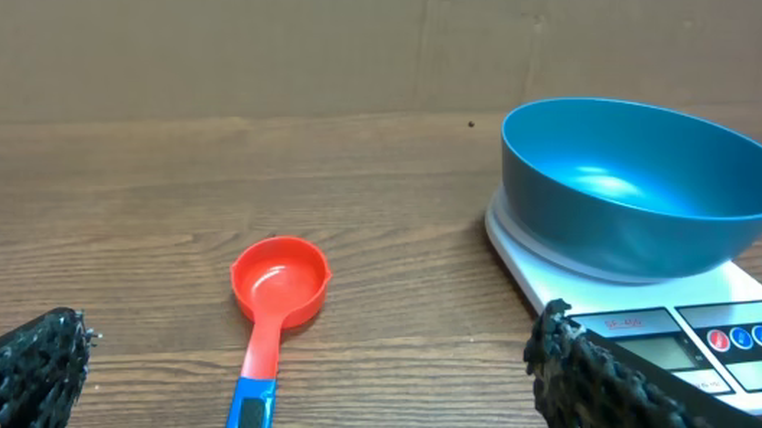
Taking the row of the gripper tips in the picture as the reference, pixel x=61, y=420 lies below it.
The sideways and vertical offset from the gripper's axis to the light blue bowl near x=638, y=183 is 0.26m to the right and 0.10m down.
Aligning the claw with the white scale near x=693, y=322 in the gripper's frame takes 0.23m to the right and 0.14m down.
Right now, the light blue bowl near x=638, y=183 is 0.38m from the gripper tips.
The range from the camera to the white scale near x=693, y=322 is 0.28m.
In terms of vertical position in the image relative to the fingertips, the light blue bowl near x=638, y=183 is further up.
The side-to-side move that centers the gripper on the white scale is 0.23m to the right.
